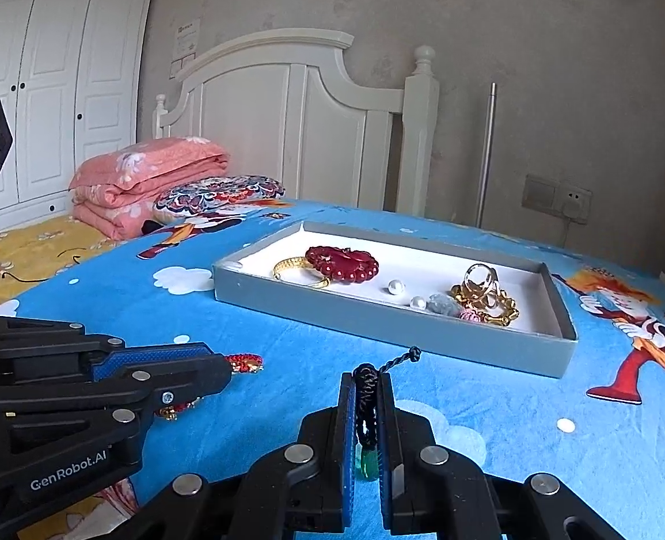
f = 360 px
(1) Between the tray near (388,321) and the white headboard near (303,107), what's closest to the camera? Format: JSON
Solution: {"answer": "tray"}
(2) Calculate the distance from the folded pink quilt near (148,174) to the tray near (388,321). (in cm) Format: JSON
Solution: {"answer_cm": 113.8}
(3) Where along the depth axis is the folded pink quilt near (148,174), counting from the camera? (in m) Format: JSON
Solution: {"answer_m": 1.080}
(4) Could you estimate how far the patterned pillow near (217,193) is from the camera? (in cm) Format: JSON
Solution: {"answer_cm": 86.0}
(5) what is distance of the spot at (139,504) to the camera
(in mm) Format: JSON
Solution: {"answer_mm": 120}
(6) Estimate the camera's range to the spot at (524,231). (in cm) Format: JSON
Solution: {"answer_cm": 82.6}
